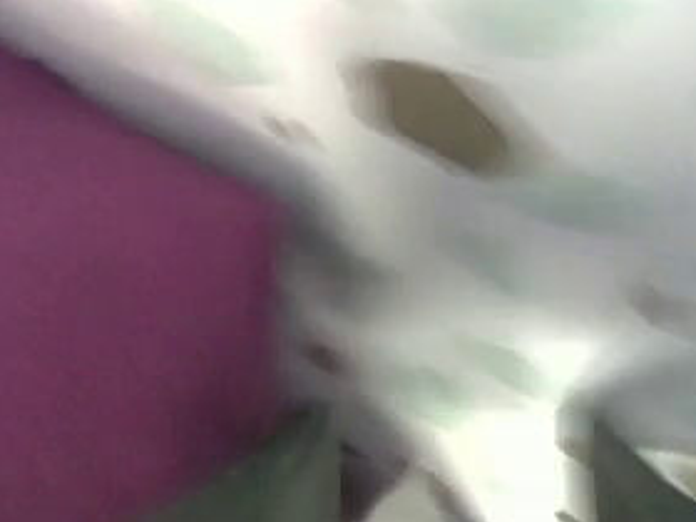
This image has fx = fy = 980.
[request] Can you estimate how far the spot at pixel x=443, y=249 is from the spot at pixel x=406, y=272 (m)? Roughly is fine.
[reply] Approximately 0.01m
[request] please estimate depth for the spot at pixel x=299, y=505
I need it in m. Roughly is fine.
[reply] Approximately 0.11m
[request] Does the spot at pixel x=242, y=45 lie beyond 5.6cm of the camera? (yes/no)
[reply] Yes
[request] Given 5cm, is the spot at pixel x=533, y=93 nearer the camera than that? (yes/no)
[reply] No
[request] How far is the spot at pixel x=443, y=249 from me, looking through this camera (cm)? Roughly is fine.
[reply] Approximately 13cm
